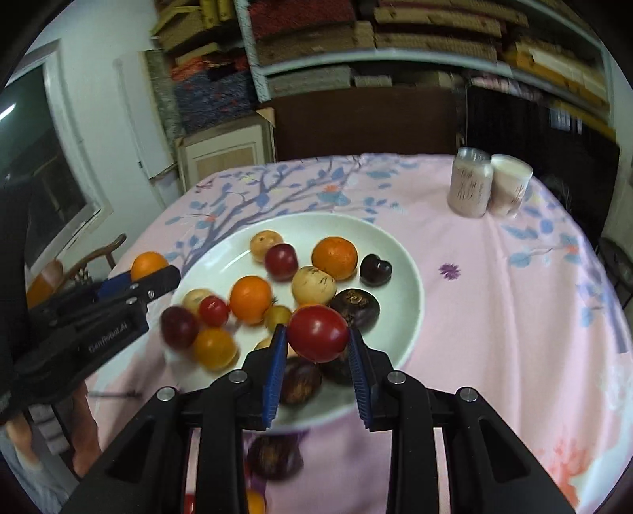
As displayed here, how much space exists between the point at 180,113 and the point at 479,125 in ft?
5.249

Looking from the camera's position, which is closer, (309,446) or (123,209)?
(309,446)

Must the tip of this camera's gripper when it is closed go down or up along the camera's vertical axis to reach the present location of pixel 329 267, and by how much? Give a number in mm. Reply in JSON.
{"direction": "up", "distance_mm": 40}

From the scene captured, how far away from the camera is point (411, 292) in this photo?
20.3cm

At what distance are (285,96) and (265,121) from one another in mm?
152

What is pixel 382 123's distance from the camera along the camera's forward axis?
2.877 feet

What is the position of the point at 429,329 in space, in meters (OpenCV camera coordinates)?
(0.103, 0.054, 0.205)

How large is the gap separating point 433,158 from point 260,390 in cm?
55.6

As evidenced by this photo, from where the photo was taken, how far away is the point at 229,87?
3.185ft

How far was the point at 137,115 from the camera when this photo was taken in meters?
0.855

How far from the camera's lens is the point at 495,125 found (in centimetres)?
62.9

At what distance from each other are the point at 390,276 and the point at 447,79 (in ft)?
3.522

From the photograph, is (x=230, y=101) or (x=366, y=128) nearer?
(x=366, y=128)

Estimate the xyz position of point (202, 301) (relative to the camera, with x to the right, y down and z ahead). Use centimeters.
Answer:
(-10.7, 2.8, 20.7)

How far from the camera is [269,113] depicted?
944 mm

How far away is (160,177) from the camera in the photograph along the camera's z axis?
3.779 feet

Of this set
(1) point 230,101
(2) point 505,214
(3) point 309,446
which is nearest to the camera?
(3) point 309,446

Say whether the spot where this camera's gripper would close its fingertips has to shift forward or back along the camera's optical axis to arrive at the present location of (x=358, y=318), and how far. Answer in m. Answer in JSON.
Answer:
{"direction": "forward", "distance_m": 0.065}

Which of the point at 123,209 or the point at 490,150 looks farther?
the point at 123,209

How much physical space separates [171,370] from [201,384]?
0.030 meters

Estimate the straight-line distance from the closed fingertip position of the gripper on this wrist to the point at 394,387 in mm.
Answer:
65

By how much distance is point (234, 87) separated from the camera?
3.175ft

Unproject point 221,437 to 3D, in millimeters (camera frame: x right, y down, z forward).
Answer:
(-24, 41, 46)

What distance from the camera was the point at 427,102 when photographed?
0.756m

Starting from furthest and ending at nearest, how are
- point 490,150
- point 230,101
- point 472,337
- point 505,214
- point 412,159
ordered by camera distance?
point 230,101
point 490,150
point 412,159
point 505,214
point 472,337

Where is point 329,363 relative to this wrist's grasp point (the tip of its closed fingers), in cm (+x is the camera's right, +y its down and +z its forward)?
(0.7, 3.0, 3.7)

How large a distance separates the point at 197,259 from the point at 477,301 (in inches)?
14.73
